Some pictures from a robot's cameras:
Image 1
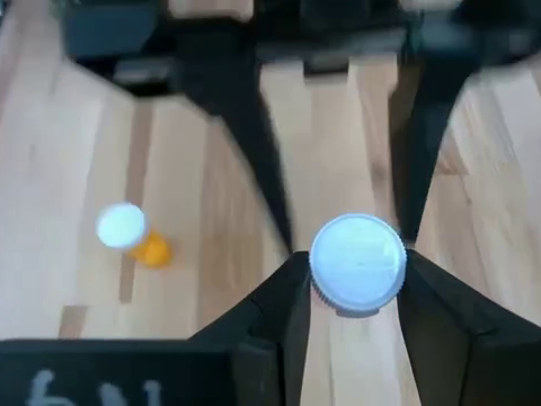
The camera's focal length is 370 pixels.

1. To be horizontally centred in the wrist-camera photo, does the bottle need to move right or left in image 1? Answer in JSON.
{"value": "left"}
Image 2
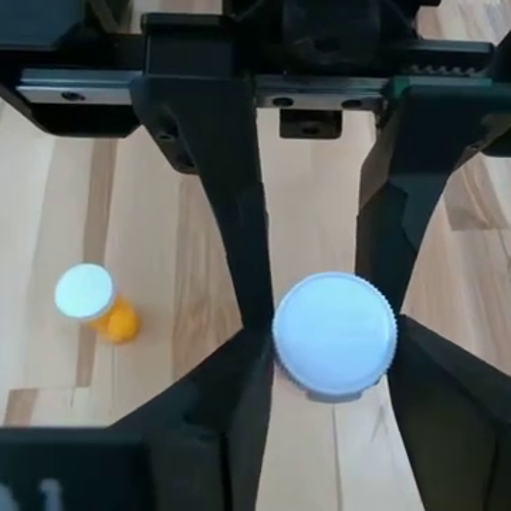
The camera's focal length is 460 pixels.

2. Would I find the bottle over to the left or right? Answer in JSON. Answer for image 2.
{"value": "left"}
